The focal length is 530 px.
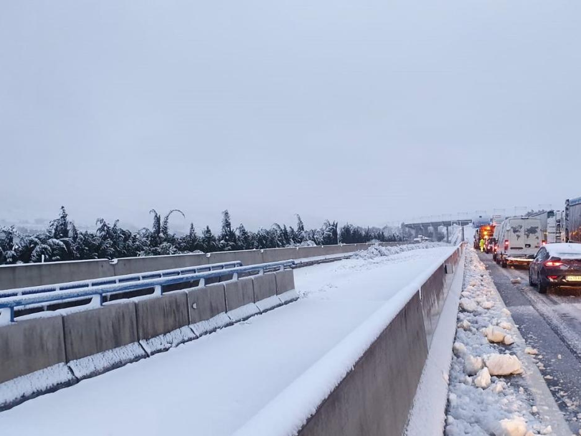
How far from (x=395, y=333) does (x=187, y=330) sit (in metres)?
4.79

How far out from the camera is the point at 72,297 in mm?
6614

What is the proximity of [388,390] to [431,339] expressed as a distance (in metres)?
3.30

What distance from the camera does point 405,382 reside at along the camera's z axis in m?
4.57

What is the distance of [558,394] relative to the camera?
591cm

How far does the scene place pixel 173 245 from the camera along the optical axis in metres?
28.0

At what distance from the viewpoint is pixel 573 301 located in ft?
45.6

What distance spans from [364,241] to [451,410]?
5820cm

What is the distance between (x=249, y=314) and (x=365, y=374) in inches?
301

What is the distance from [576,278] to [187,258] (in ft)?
46.3

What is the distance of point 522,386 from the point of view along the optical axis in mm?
6252

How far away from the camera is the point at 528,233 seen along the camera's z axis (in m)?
29.5

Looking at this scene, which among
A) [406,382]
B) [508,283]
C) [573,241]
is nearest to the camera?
[406,382]

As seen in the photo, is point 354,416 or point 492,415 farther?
point 492,415

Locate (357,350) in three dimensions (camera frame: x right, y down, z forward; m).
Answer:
(0.41, 0.82, 3.24)

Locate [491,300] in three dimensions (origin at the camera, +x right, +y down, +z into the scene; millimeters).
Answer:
(5425, 2228, 13990)

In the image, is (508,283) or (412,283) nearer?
(412,283)

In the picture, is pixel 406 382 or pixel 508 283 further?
pixel 508 283

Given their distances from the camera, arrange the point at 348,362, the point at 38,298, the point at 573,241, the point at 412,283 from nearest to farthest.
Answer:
the point at 348,362 < the point at 38,298 < the point at 412,283 < the point at 573,241

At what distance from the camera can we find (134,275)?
11.0 m

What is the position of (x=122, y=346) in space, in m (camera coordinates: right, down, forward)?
(-2.14, 1.65, 6.99)

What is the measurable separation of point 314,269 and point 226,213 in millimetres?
9071

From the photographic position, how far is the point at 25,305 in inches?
225
